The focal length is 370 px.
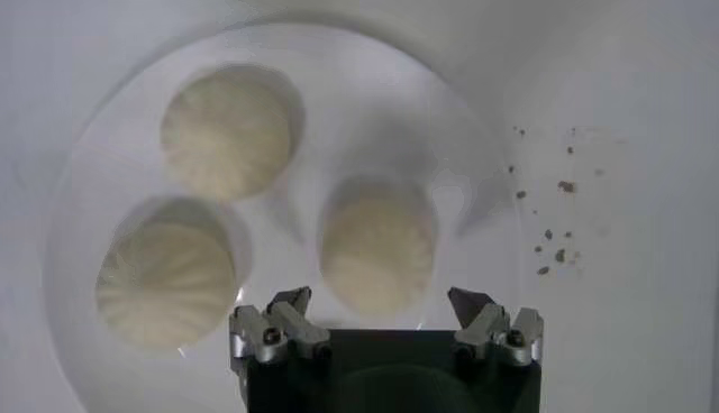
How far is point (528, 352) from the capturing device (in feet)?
0.476

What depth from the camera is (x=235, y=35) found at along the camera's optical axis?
23.4 cm

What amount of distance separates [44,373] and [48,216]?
0.113 m

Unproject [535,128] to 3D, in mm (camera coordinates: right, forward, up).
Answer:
(137, 292, 63)

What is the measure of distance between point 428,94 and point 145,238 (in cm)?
20.4

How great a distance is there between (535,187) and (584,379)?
16.4cm

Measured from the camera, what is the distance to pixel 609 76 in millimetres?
297

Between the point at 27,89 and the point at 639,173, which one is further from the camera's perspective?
the point at 639,173

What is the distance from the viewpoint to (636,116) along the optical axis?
300 millimetres

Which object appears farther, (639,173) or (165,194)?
(639,173)

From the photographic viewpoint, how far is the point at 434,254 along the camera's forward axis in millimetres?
277

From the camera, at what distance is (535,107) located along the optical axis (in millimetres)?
291

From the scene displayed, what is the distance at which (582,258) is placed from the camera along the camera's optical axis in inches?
11.73

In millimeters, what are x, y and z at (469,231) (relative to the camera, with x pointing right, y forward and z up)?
(79, 276, -18)

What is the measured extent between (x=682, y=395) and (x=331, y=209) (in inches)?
13.14

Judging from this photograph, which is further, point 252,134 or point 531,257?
point 531,257

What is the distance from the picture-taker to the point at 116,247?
0.726ft

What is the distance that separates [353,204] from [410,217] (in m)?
0.044

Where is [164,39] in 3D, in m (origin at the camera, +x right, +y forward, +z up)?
(-0.140, 0.256, 0.118)

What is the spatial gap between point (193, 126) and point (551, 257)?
0.278 m

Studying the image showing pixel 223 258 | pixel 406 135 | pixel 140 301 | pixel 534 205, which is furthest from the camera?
pixel 534 205

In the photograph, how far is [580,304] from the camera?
29.8 cm

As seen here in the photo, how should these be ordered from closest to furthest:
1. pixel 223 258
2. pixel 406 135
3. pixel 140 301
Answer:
1. pixel 140 301
2. pixel 223 258
3. pixel 406 135
